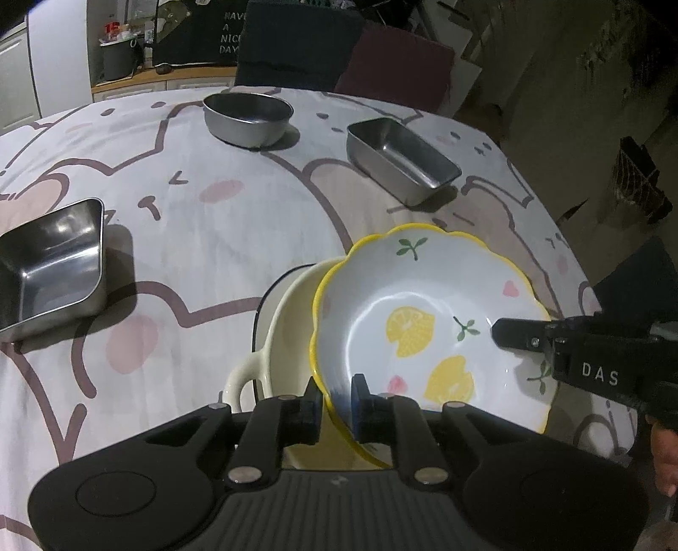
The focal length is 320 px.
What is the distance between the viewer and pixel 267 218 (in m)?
0.297

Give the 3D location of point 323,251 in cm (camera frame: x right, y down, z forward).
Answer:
(-1.4, -5.5, 29.5)

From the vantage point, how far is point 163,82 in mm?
1313

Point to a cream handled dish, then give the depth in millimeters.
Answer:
[288,305], 187 millimeters

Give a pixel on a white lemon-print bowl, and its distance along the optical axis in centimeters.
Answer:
(424, 305), 19.7 centimeters

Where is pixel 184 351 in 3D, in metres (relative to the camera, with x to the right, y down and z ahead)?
(-0.115, 0.031, 0.217)

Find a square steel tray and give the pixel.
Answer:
[51, 276]

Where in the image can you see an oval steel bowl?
(248,115)

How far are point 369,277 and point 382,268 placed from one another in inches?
0.41

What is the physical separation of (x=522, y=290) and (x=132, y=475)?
213mm

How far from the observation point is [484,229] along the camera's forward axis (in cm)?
39.2

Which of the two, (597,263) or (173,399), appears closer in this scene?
(173,399)

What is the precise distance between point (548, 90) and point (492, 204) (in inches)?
104.96

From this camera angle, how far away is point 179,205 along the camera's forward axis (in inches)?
10.81

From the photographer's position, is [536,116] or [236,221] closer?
[236,221]

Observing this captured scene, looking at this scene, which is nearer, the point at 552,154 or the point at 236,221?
the point at 236,221

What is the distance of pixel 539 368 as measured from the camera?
16.8 cm

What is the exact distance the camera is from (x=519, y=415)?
0.162 meters

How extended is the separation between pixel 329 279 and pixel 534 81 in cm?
318.3

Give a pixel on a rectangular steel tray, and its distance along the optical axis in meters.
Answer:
(403,157), 0.405 meters

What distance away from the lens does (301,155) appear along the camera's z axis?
358 mm

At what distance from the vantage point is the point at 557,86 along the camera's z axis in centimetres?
165.7
